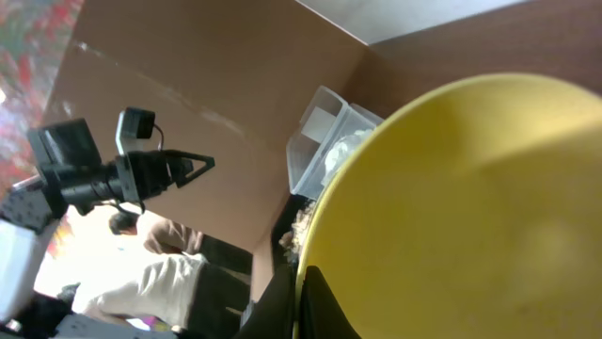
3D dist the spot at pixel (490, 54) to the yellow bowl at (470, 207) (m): 0.346
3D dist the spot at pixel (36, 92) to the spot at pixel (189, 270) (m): 1.813
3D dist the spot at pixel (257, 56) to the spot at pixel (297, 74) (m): 0.133
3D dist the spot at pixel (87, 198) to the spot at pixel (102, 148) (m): 0.584
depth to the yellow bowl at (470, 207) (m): 0.126
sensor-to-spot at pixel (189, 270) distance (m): 1.665
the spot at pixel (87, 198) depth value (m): 0.439
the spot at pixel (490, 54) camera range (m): 0.381
